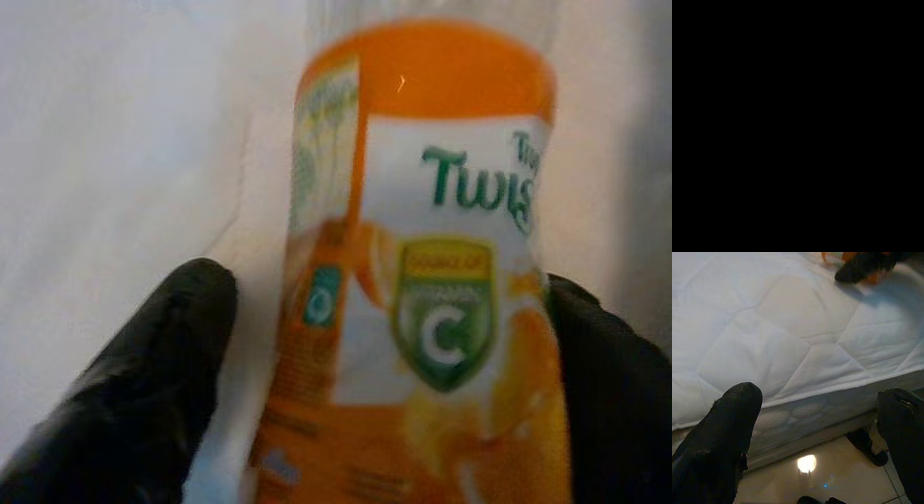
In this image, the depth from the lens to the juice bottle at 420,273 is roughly 6.7cm.
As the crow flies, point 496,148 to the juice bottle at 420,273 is 2.6cm.
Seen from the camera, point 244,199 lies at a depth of 10.8cm.
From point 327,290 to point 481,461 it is 3.5cm.
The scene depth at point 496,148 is 7.3cm.
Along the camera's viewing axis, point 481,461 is 6.3cm out.
